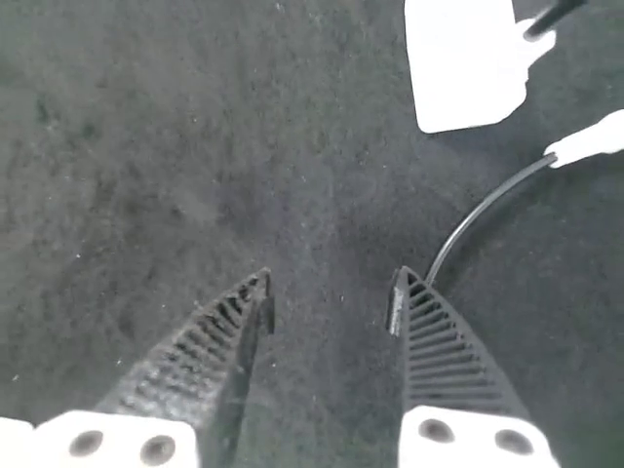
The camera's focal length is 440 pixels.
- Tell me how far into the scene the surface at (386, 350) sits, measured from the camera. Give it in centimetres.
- Roughly 15.0cm.
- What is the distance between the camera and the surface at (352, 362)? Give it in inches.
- Roughly 6.0in.
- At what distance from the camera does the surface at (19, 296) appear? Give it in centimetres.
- Roughly 16.5cm.
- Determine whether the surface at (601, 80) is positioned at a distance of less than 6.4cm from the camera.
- No.
